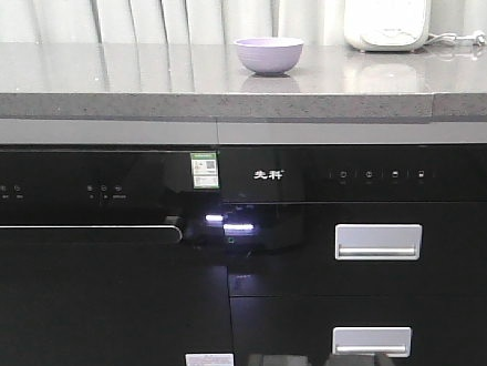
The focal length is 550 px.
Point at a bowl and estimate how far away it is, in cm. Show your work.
Pixel: (269, 56)
Opposite edges: (238, 56), (299, 56)
Span in pixels = 299 - 238 = 61 px
Physical span ≈ 11.4 cm
Depth = focal length · physical span / span in pixels = 550 · 11.4 / 61 = 102.8 cm
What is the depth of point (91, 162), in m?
0.958
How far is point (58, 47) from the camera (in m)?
1.385
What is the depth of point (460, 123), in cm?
94.5
